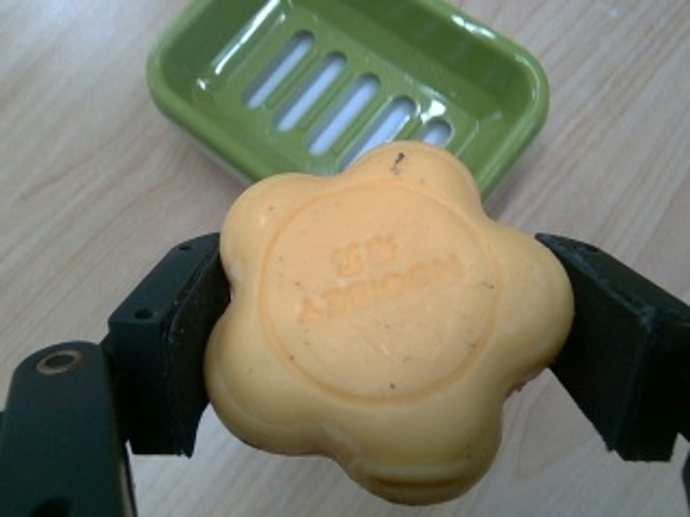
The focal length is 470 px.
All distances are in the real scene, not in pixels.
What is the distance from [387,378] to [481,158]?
0.374 feet

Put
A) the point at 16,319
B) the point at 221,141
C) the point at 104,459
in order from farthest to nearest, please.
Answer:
the point at 16,319, the point at 221,141, the point at 104,459

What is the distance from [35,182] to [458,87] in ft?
0.59

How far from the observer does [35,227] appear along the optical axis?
0.19 m

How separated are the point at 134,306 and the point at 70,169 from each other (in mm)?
163

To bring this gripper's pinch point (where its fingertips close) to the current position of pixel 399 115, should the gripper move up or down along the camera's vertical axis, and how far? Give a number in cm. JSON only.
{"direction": "up", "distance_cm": 5.8}

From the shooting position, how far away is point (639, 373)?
6.7 cm

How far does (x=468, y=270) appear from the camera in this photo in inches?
2.56

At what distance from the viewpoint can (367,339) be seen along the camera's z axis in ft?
0.21

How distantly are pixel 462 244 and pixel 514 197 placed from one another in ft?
0.42

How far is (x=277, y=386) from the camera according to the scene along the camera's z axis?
0.207ft

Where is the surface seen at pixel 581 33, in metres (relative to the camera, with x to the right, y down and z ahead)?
(0.098, -0.094, 0.195)

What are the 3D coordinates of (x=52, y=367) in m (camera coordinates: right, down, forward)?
(-0.042, 0.016, 0.065)

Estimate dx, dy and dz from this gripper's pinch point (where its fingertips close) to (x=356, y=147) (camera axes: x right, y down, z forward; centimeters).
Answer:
(-0.3, -4.6, 5.5)

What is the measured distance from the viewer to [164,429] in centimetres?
6.8

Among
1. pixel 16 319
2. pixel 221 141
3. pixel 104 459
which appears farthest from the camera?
pixel 16 319

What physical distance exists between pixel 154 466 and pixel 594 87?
0.23m

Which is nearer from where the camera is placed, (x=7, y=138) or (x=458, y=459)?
(x=458, y=459)

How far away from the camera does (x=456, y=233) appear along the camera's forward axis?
6.6 cm

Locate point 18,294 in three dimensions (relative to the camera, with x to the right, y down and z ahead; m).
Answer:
(-0.135, 0.015, 0.187)

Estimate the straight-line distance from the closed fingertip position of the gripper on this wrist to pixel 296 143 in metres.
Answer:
0.08

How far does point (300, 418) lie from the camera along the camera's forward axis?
0.06 metres

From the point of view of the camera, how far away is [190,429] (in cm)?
7.2

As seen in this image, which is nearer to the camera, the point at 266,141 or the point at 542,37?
the point at 266,141

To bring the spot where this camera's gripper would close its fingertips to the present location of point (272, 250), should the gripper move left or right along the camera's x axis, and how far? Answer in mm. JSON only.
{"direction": "left", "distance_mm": 18}
